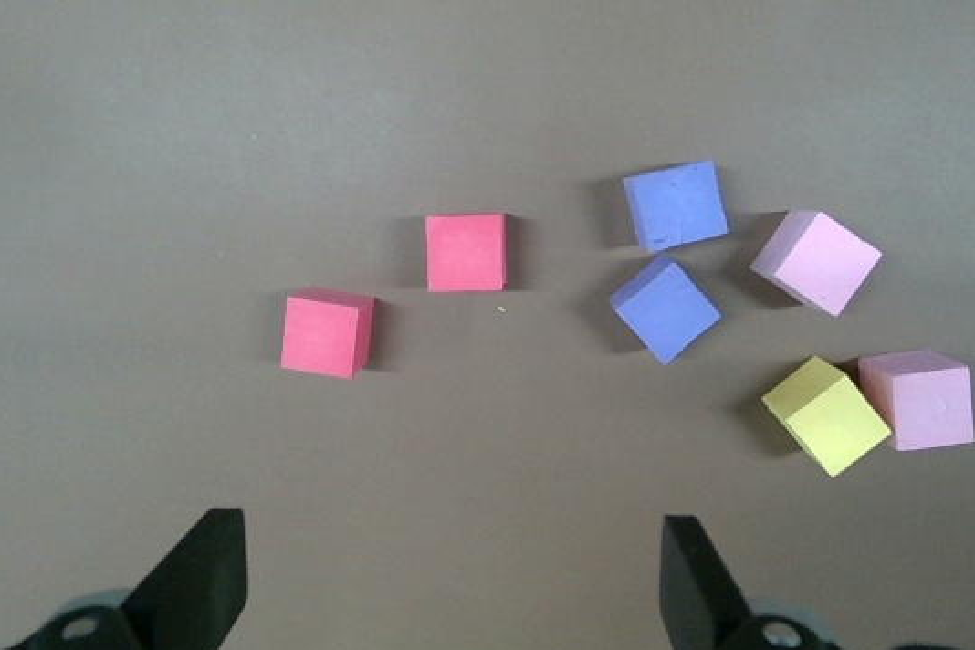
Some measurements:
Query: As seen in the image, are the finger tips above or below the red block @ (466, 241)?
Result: below
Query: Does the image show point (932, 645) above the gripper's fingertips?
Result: no
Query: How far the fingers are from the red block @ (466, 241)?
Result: 402 millimeters
